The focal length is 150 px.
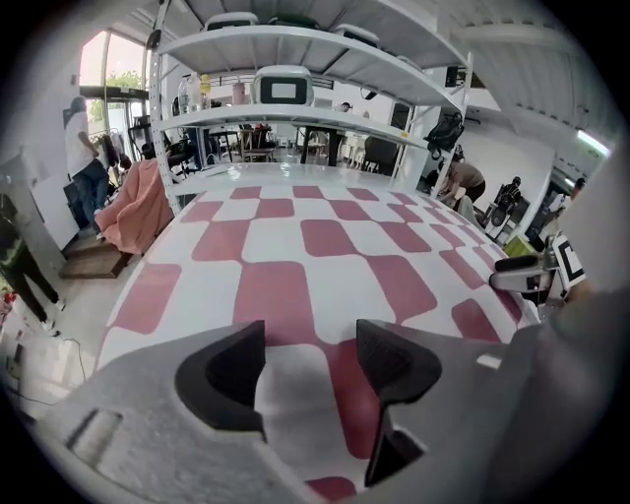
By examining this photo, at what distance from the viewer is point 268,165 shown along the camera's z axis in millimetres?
1088

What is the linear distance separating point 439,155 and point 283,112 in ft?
3.464

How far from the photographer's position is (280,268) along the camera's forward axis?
153 millimetres

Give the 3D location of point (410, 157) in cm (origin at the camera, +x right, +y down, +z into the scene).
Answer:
(105.1, -97.8, 129.4)

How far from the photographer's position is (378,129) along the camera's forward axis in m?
0.674

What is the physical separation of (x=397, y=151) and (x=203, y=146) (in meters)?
2.137

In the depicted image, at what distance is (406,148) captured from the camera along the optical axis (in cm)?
128.1

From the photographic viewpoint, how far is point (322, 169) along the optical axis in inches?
45.71

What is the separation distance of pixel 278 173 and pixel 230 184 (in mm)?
336

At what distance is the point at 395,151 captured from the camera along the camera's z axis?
1.581 metres

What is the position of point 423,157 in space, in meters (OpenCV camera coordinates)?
(1.203, -0.989, 1.257)

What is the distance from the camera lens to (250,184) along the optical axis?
0.711m

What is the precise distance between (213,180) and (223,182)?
0.093 metres

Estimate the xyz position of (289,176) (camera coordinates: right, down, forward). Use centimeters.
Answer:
(-15.1, -45.3, 88.0)

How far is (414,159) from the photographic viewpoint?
4.213 feet

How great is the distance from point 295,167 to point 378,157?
1.347 meters

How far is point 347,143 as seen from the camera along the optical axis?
380.8 cm
